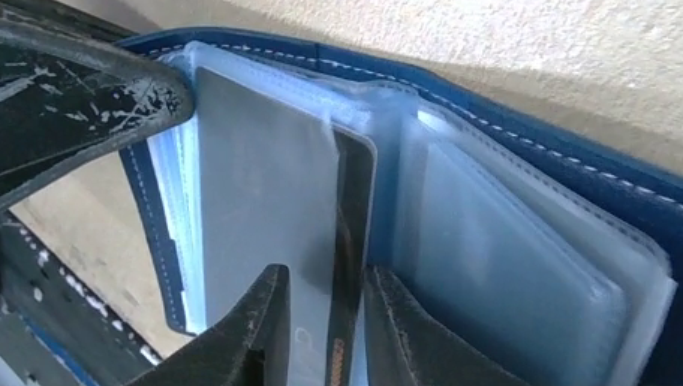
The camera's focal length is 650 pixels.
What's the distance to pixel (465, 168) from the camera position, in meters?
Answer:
0.121
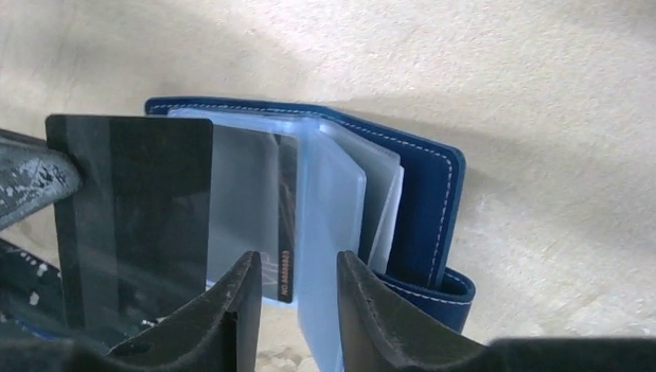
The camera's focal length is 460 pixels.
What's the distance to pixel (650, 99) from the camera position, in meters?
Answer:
0.163
